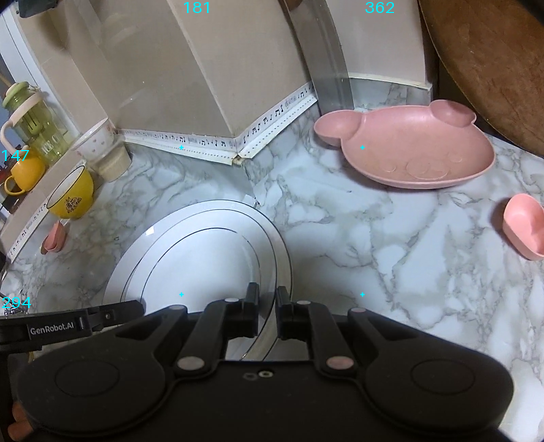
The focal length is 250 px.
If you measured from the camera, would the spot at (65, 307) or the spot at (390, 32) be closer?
The spot at (390, 32), by the look of it.
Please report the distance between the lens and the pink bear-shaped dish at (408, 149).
Maybe 0.264 meters.
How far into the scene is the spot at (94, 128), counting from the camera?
Somewhere near 0.455 meters.
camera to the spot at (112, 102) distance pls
I'd say 0.400 meters.
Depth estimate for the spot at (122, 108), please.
0.389 meters from the camera.
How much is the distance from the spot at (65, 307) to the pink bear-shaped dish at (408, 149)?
Best guess: 0.535 meters.
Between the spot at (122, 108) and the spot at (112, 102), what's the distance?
My estimate is 0.051 meters.
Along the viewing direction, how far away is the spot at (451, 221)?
About 0.197 meters from the camera.
